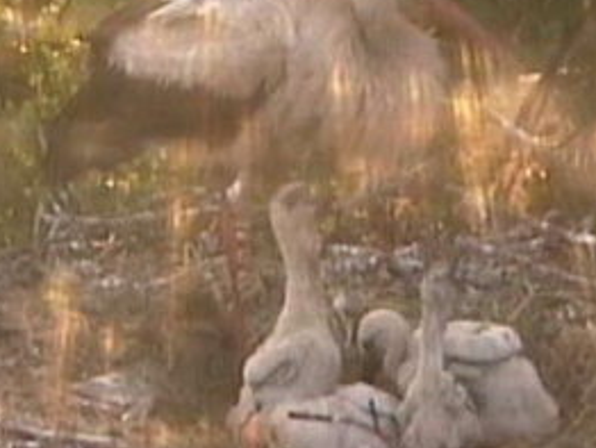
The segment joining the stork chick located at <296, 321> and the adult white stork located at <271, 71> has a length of 0.38 m.
